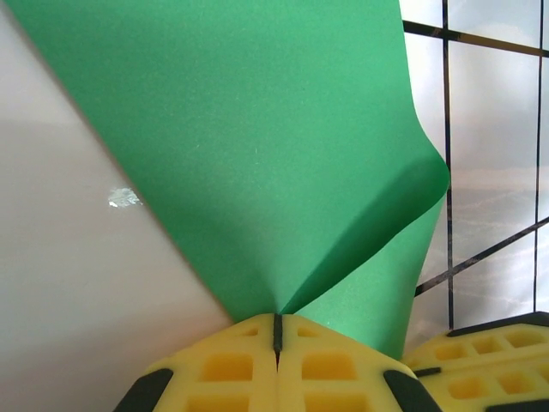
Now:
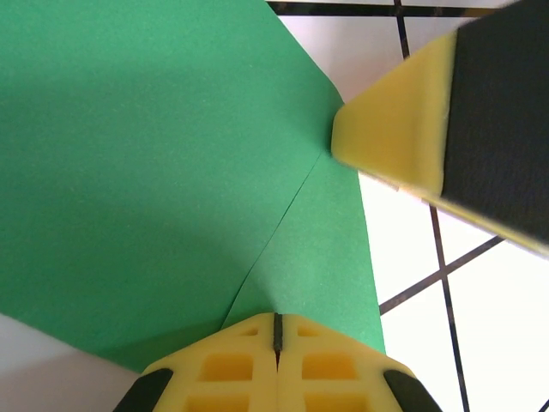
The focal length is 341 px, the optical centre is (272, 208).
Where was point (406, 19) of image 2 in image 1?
[449, 42]
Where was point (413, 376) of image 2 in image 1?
on the gripper
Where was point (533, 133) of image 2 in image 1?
out of view
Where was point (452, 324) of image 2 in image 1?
[451, 320]
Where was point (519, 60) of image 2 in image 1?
out of view
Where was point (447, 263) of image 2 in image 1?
[454, 265]
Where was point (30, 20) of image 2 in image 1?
out of view
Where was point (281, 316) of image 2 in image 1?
on the gripper
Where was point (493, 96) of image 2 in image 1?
out of view
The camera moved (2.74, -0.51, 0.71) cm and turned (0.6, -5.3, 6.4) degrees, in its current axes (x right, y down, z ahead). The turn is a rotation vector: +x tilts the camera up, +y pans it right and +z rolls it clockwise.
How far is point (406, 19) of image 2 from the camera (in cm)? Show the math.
Same point in image 1: (449, 42)
Lens distortion: small
Without the rotation = (449, 42) rotated by (-0.6, 5.3, -6.4) degrees = (469, 17)
Disparity in x = 469 − 406 = 63 px
Pixels from centre = 469 − 272 = 197 px
Depth = (focal length × move right − pixels from centre × move ahead) ÷ disparity = (341 × 2.74 − 197 × 0.71) ÷ 63 = (934.34 − 139.87) ÷ 63 = 794.47 ÷ 63 = 12.6 cm
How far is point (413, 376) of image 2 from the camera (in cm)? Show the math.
Same point in image 1: it moves with the camera, so can't triangulate
Depth ≈ 6.2 cm
